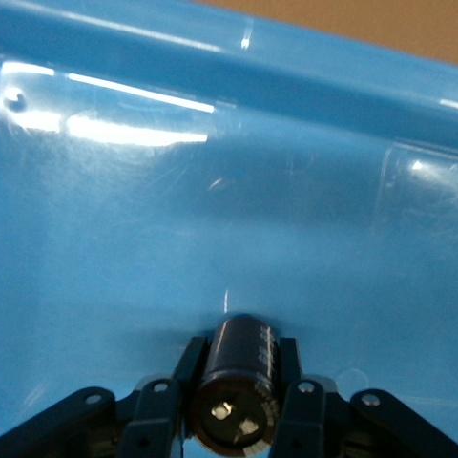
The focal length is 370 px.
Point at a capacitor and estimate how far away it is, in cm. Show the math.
Pixel: (234, 405)
Opposite edges: (199, 385), (275, 385)
Size in pixels = 275 - 199 = 76 px
Actual size: about 2.4 cm
Distance = focal length * actual size / size in pixels = 370 * 2.4 / 76 = 11.7 cm
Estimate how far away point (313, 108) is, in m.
0.137
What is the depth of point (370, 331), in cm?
16.4
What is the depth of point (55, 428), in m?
0.096
